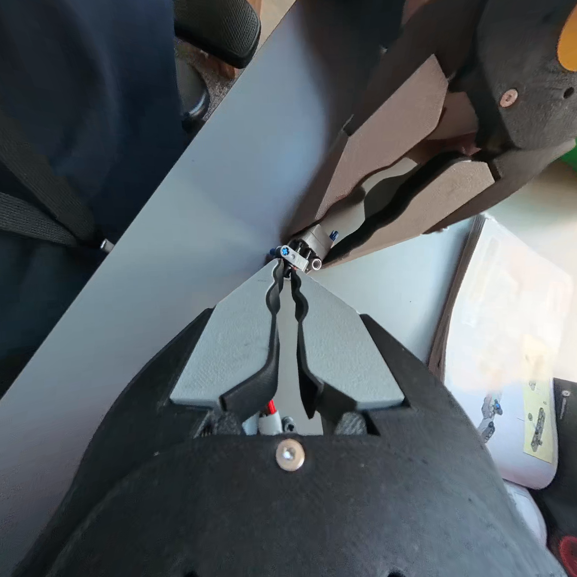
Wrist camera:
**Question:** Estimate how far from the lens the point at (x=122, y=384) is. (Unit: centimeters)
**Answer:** 13.7

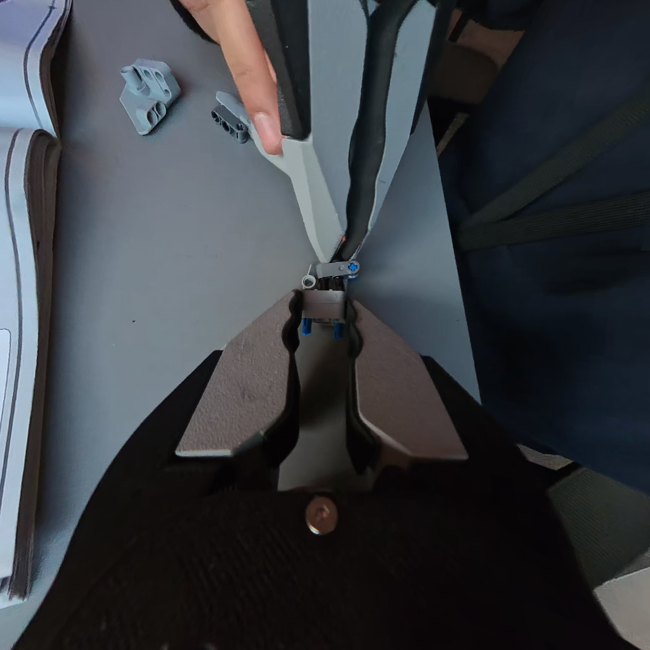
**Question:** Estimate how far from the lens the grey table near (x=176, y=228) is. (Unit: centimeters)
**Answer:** 14.5

